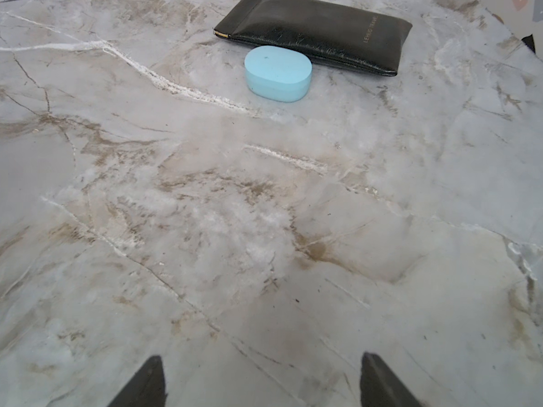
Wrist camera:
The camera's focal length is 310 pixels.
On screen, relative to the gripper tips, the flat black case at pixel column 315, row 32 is higher.
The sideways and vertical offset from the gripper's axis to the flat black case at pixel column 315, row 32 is 45 mm to the right and 88 mm up.
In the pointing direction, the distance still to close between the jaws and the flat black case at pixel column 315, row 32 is 250 mm.
